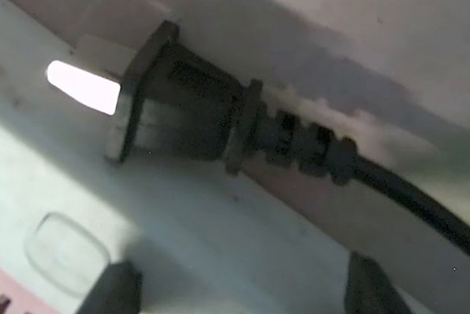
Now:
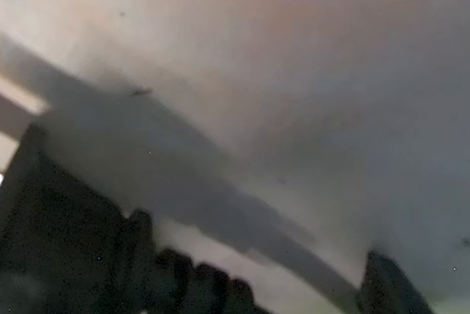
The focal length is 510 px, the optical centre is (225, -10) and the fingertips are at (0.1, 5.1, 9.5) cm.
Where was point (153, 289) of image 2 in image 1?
[263, 135]
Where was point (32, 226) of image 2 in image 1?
[168, 79]
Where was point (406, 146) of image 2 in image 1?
out of view
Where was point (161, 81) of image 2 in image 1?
out of view
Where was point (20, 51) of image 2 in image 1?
out of view
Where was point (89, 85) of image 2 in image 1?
out of view
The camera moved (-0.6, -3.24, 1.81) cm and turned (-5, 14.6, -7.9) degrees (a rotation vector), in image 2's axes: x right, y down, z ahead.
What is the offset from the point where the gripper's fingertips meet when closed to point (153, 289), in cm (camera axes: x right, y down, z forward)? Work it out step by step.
Same point in image 1: (263, 135)
Lens distortion: small
Without the rotation = (263, 135) rotated by (5, -14.6, 7.9) degrees = (115, 85)
Parallax in y = 85 - 289 = -204 px
Pixels from centre = 85 - (-10) = 95 px
Depth = (focal length * move down - pixels from centre * move ahead) / parallax = (510 * (-3.24) - 95 * 1.81) / (-204) = (-1652.4 - 171.95) / (-204) = -1824.35 / (-204) = 8.9 cm
Right of the camera: about -1.3 cm
Down from the camera: about 4.9 cm
Offset = (right, down, depth) - fingertips = (-1.3, 4.9, 8.9) - (0.1, 5.1, 9.5) = (-1.4, -0.2, -0.6) cm
Between the fingers? yes
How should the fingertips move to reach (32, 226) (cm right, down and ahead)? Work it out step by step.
Same point in image 1: (168, 79)
Lens distortion: small
Without the rotation = (168, 79) rotated by (5, -14.6, 7.9) degrees = (22, 20)
Parallax in y = 20 - 226 = -206 px
Pixels from centre = 20 - (-10) = 30 px
Depth = (focal length * move down - pixels from centre * move ahead) / parallax = (510 * (-3.24) - 30 * 1.81) / (-206) = (-1652.4 - 54.3) / (-206) = -1706.7 / (-206) = 8.3 cm
Right of the camera: about -3.1 cm
Down from the camera: about 3.6 cm
Offset = (right, down, depth) - fingertips = (-3.1, 3.6, 8.3) - (0.1, 5.1, 9.5) = (-3.2, -1.5, -1.2) cm
Between the fingers? no
